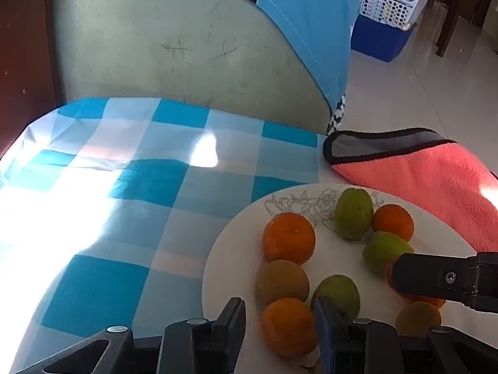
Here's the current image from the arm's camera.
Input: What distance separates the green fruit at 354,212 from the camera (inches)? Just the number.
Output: 9.7
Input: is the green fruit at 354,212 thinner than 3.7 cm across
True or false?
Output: true
